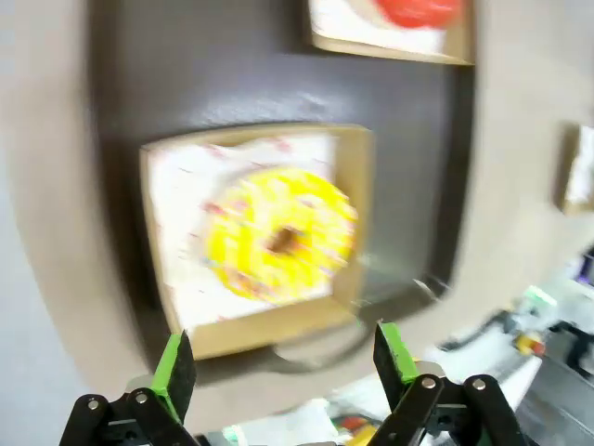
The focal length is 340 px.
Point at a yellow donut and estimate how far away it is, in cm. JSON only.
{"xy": [279, 241], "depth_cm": 21.4}
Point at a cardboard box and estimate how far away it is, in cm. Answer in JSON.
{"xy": [285, 322], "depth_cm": 24.6}
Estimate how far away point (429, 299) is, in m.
0.320
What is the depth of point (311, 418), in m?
0.456
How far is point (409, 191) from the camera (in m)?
0.282
